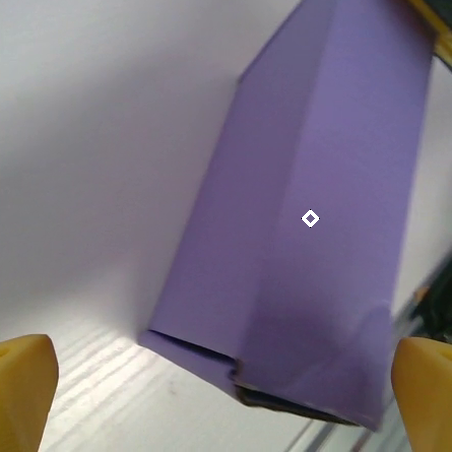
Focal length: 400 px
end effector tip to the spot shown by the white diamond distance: 0.039 meters.
